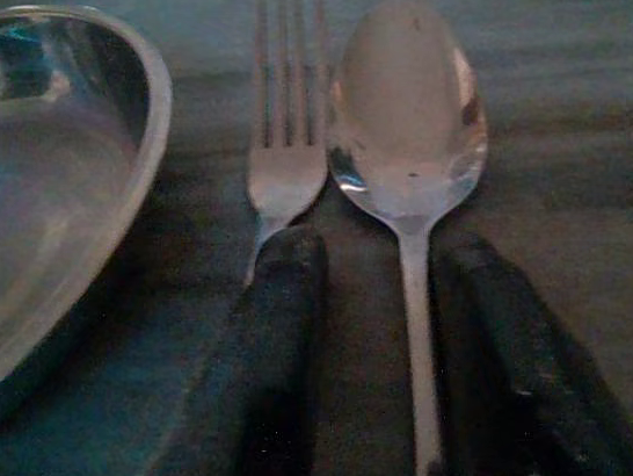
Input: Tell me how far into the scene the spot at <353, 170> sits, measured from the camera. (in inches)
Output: 5 inches.
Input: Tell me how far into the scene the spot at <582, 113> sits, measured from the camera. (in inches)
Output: 5 inches.
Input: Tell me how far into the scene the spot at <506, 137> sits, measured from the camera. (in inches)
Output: 4 inches.
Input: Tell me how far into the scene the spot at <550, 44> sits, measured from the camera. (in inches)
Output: 5 inches.
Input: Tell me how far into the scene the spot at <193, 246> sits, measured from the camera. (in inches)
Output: 4 inches.
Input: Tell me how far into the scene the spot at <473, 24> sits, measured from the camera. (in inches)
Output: 5 inches.
